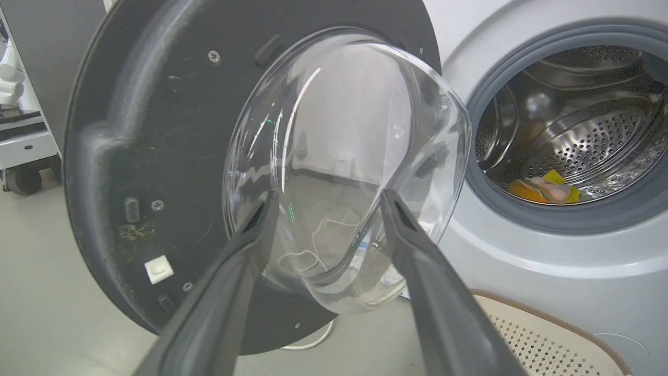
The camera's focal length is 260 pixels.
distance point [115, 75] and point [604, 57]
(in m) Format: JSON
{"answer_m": 0.877}
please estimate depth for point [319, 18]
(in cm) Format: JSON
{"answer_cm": 21.3}
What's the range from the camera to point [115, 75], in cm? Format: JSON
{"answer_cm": 14.5}
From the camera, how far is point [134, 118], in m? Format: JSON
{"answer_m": 0.152}
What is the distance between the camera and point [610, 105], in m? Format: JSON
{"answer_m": 0.597}
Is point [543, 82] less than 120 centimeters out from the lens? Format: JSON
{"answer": true}
